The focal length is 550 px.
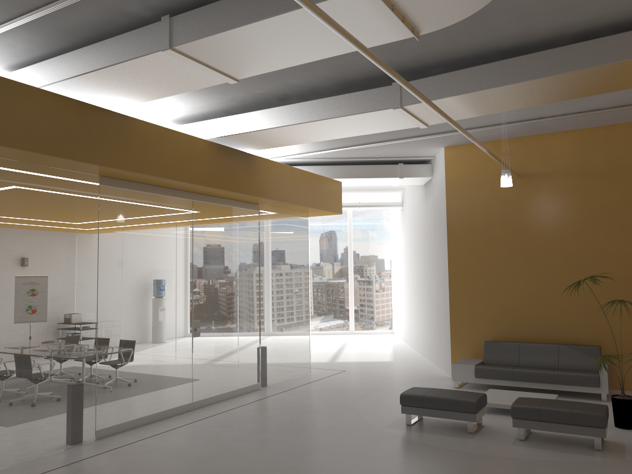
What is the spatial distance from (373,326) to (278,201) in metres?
10.1

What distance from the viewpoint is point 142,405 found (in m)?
7.38

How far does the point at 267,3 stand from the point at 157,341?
16.3ft

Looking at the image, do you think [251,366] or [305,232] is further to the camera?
[305,232]

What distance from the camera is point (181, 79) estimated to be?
19.4ft

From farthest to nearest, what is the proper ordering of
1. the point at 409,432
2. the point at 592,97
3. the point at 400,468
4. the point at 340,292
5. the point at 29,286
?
1. the point at 340,292
2. the point at 592,97
3. the point at 409,432
4. the point at 29,286
5. the point at 400,468

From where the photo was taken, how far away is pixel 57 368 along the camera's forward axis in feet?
20.7

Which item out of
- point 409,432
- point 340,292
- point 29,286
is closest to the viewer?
point 29,286

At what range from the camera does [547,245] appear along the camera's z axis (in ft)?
32.2

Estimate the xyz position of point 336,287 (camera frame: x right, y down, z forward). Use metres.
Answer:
(0.71, 1.72, 18.72)

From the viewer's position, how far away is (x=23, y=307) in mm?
6008

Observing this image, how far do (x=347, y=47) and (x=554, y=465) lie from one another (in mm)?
4666

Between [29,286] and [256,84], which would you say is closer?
[29,286]

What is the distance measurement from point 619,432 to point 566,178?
462 centimetres

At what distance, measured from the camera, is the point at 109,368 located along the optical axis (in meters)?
6.95

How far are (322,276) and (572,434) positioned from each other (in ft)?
42.4

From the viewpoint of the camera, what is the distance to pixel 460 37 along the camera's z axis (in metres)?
5.89

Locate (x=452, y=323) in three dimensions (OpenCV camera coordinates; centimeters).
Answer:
(265, 167, 1060)

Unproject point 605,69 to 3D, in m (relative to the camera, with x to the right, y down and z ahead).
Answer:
(3.01, -1.74, 5.69)

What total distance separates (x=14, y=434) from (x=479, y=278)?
7.90 metres

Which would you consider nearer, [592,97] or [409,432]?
[409,432]

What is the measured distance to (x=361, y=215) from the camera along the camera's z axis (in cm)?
1890

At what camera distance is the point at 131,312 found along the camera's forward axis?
7302mm
